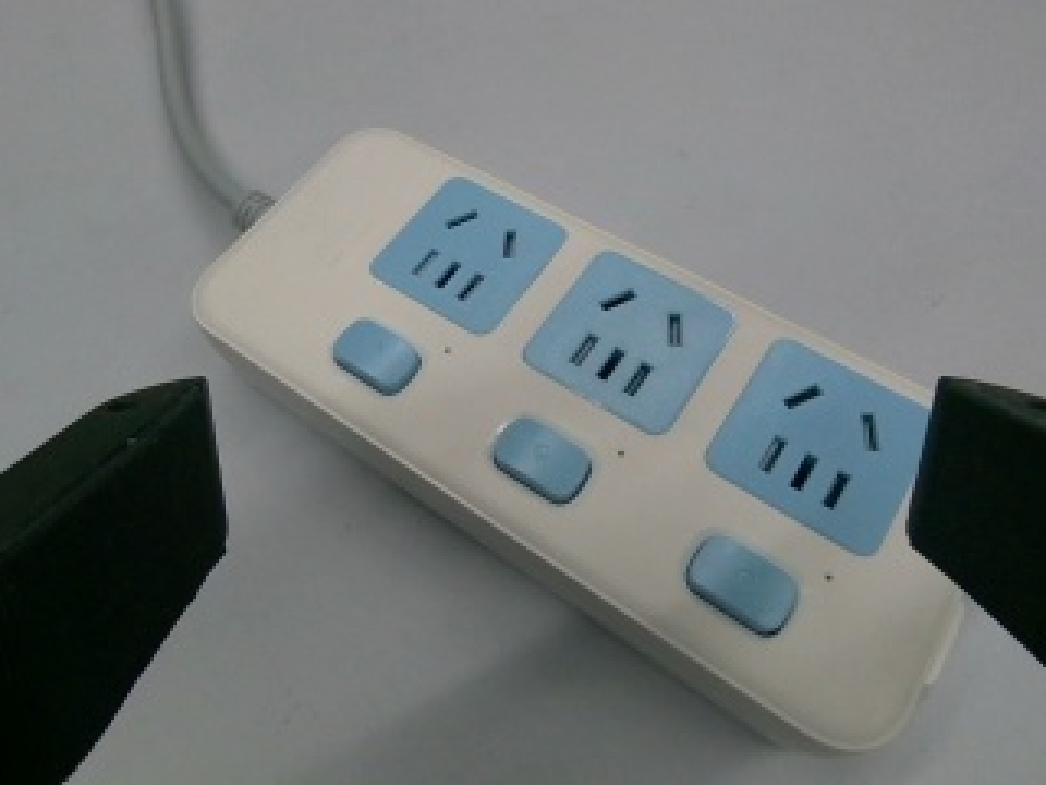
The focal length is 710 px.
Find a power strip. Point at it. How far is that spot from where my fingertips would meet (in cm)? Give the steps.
Where the fingertips would meet: pixel (577, 433), depth ≈ 11.2 cm
Power strip: pixel (648, 439), depth ≈ 13.7 cm
Forward = object depth - fingertip depth = 13.7 - 11.2 = 2.5 cm
Right of the fingertips ≈ 1.6 cm
Down from the fingertips ≈ 0.3 cm
Distance = √(forward² + right² + down²) = √(2.5² + 1.6² + 0.3²) = 3.0 cm
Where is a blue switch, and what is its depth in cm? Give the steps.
Position in the image: (737, 580)
Edges: (695, 553), (788, 613)
Size in pixels = √((788 - 695)² + (613 - 553)²) = 111 px
Actual size ≈ 1.8 cm
Depth = focal length × actual size / size in pixels = 710 × 1.8 / 111 = 11.5 cm
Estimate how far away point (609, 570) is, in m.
0.127
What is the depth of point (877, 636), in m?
0.119
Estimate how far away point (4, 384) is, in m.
0.188
